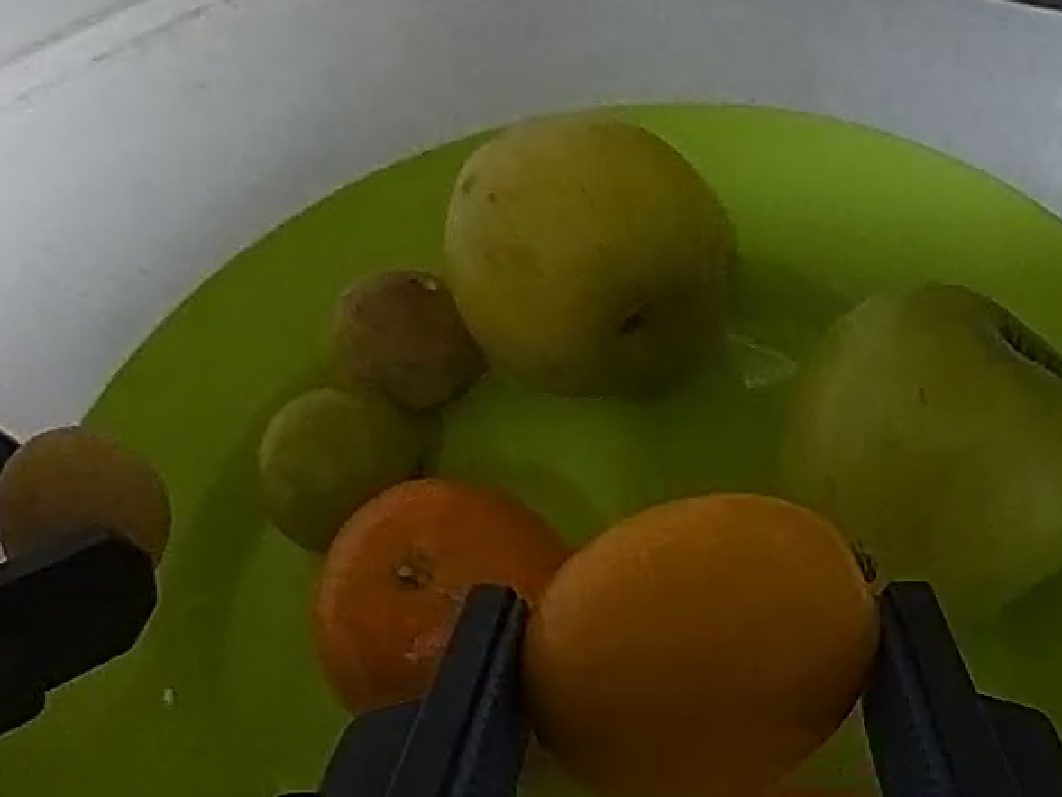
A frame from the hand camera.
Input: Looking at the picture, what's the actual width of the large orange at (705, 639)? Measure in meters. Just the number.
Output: 0.04
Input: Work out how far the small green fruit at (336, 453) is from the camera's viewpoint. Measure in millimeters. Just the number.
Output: 180
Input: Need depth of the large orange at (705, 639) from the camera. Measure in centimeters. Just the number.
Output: 10
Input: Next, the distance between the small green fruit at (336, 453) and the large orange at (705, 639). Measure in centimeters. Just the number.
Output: 10
